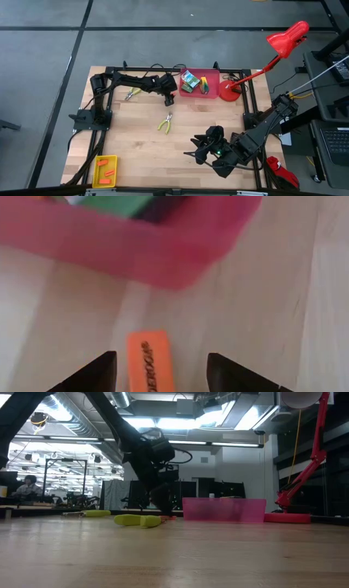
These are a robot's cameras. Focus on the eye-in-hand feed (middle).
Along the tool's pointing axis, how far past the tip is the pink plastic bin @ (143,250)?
0.7 cm

